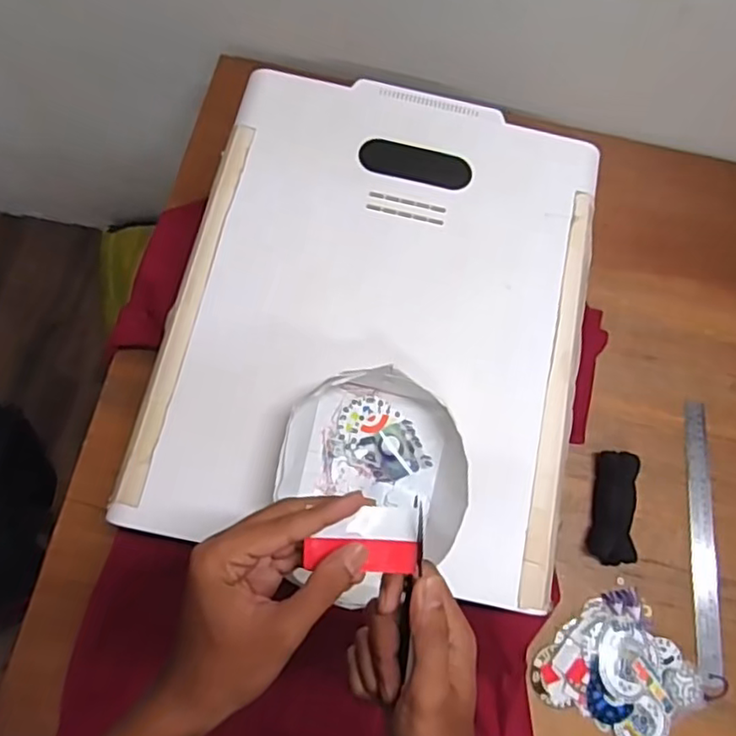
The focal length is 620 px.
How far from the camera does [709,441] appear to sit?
78.5 cm

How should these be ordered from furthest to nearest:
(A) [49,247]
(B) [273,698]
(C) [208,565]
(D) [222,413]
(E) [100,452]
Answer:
(A) [49,247] > (E) [100,452] > (B) [273,698] > (D) [222,413] > (C) [208,565]

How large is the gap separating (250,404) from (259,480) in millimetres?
72

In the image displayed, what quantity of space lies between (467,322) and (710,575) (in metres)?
0.43

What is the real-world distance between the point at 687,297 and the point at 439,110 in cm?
42.7

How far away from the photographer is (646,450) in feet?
2.55

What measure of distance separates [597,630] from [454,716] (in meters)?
0.42

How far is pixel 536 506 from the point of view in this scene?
1.910 feet

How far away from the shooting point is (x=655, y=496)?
0.76 meters

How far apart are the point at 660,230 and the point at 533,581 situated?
57.2 cm

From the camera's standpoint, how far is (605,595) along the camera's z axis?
0.72m

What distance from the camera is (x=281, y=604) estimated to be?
1.187 ft

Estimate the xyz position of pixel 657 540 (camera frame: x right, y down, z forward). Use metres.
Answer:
(0.347, 0.206, 0.747)

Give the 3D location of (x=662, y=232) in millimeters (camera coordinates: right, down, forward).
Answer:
(423, -195, 882)

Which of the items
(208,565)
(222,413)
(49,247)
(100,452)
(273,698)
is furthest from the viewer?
(49,247)

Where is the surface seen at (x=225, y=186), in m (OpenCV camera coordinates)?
(-0.149, -0.190, 0.651)

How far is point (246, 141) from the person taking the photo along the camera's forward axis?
668 mm

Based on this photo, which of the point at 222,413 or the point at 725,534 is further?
the point at 725,534

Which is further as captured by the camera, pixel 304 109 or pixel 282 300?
pixel 304 109

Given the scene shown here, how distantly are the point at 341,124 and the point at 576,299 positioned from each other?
31.8 cm

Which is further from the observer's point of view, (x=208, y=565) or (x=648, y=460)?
(x=648, y=460)

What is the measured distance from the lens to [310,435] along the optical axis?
568 millimetres

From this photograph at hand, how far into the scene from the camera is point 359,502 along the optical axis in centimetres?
37.3
